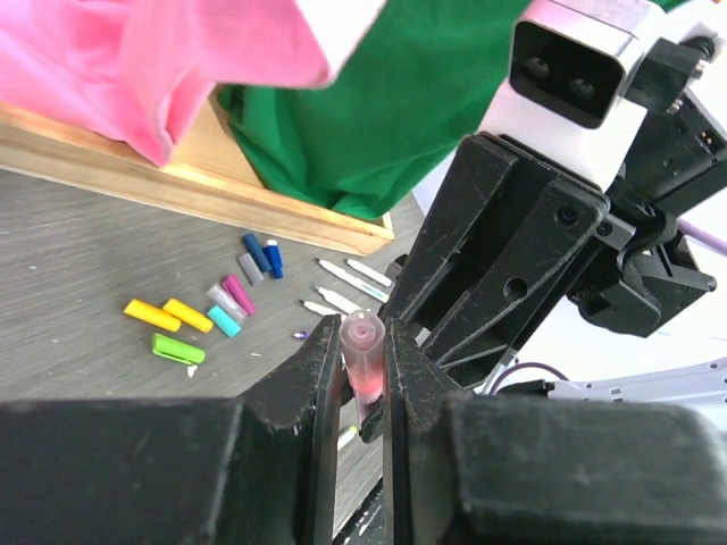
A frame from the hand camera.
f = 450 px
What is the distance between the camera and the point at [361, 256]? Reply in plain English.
582 mm from the camera.

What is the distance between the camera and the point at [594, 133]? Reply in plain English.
172 mm from the camera.

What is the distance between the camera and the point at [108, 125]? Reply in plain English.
311 mm from the camera.

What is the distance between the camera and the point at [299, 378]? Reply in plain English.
90 mm from the camera.

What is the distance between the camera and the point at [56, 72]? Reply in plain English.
321 mm from the camera.

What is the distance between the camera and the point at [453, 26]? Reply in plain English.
364 mm from the camera.

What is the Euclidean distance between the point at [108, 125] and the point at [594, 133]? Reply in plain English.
Roughly 308 mm.

